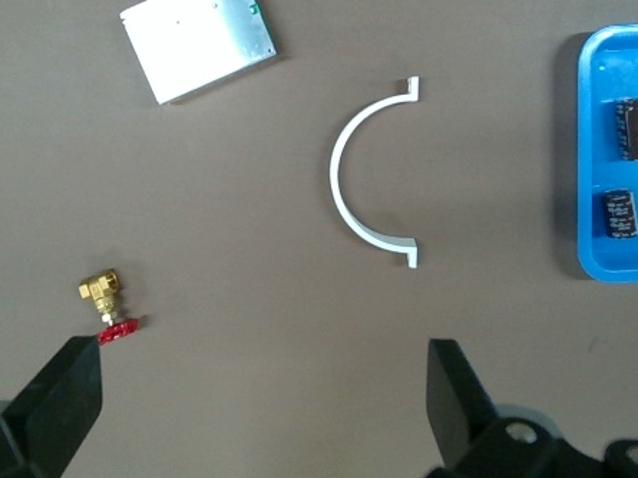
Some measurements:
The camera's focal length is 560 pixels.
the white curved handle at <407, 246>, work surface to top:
2.7 cm
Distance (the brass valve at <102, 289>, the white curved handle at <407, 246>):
33.3 cm
